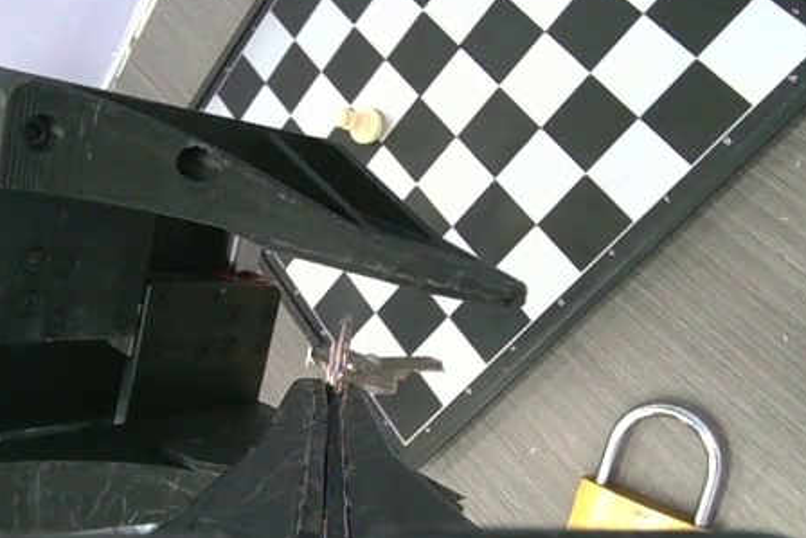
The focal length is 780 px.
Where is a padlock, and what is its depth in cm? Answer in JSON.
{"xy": [603, 510], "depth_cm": 38.3}
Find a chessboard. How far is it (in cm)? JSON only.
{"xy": [582, 44], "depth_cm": 39.0}
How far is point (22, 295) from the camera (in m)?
0.176
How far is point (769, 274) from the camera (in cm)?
35.4
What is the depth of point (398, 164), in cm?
45.8
